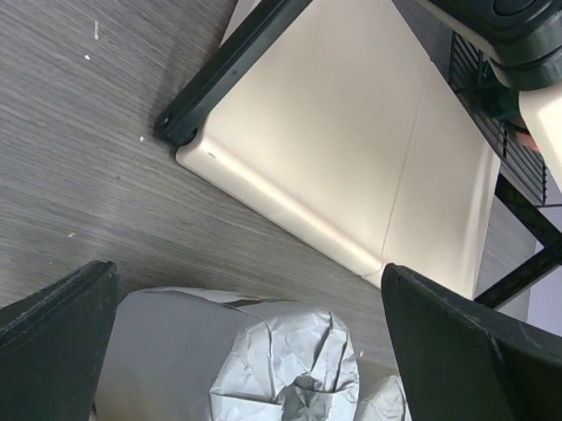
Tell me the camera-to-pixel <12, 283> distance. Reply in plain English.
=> Roughly 22.8cm from the viewpoint.
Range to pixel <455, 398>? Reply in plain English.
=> Maybe 9.7cm.
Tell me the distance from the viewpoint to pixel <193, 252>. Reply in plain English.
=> 31.0cm or so.
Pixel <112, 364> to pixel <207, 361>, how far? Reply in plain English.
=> Around 7.4cm.
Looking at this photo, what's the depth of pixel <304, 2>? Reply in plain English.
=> Somewhere near 24.6cm.
